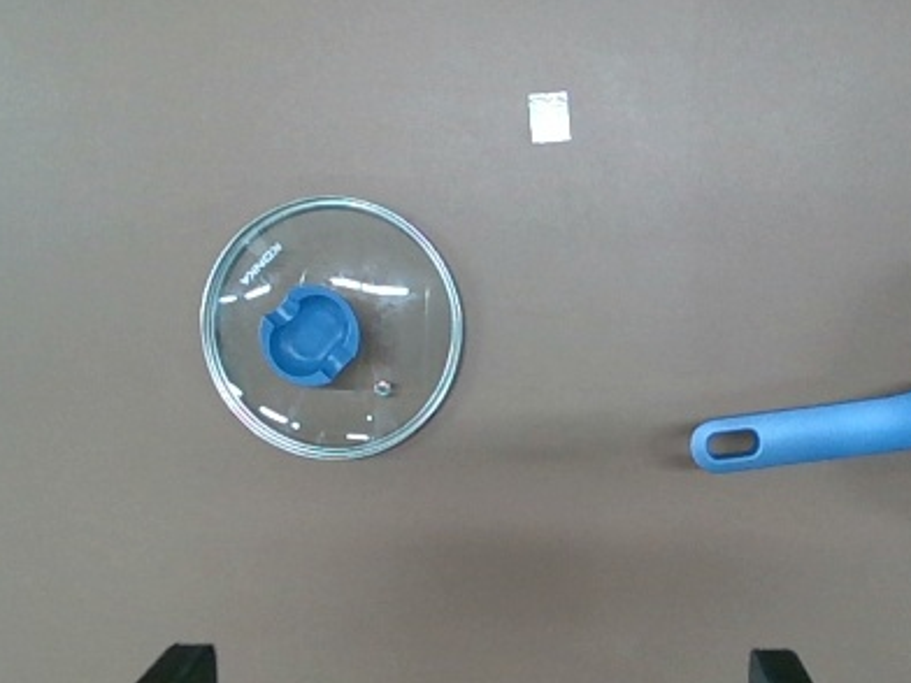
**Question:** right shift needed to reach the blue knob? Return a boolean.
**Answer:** False

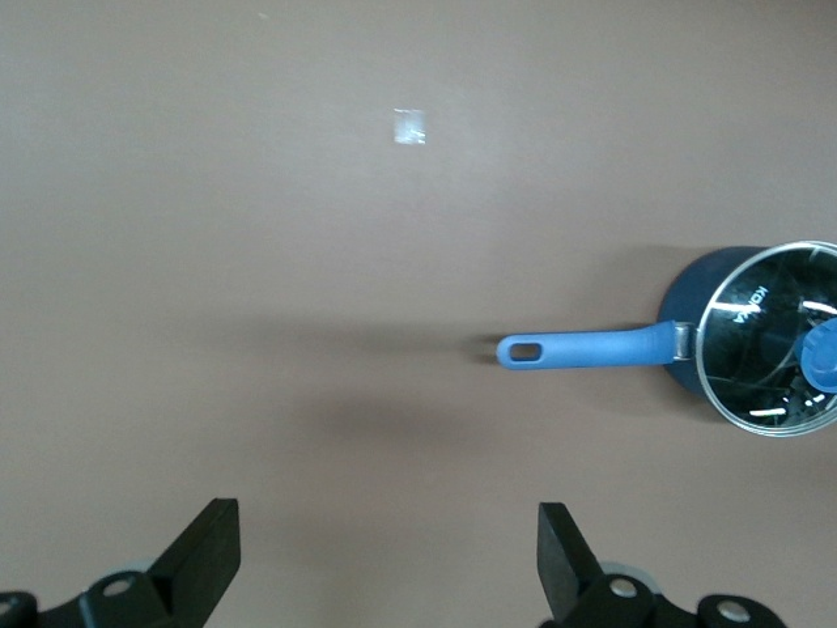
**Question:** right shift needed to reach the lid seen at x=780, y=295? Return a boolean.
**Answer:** True

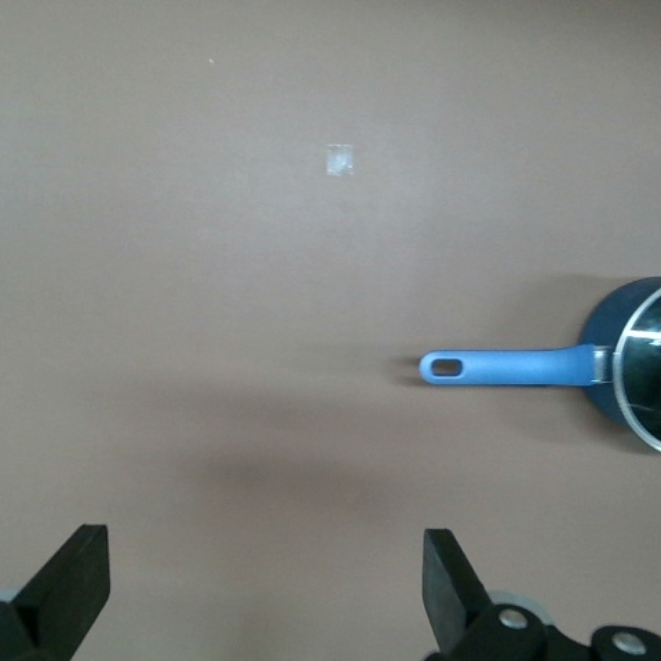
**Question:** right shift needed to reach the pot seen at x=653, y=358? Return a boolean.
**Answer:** True

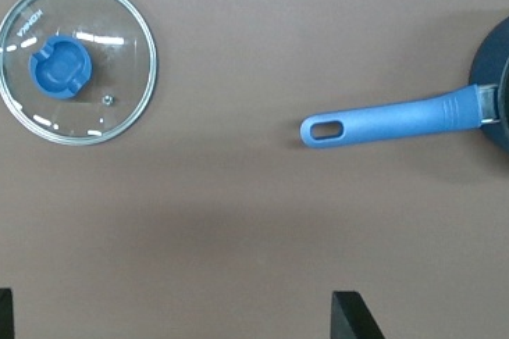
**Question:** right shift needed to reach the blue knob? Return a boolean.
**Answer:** False

